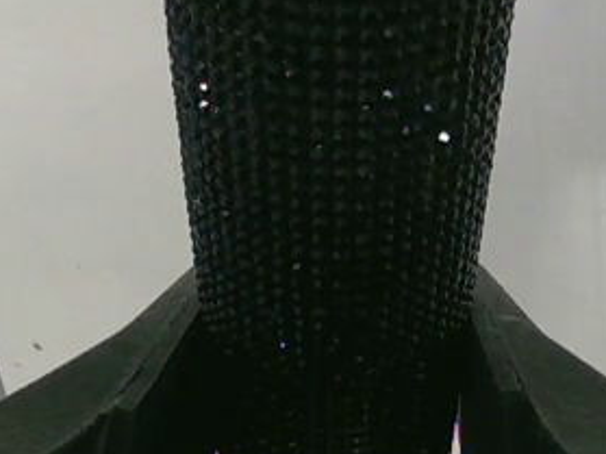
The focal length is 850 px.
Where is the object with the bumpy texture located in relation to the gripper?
The bumpy-textured object is between the gripper's fingers.

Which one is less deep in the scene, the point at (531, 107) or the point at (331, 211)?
The point at (331, 211)

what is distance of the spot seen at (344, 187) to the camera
0.086 meters

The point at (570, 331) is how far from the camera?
0.217 meters

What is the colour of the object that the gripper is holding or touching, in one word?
Black

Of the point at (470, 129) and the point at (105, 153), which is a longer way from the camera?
The point at (105, 153)

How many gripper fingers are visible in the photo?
Two fingers

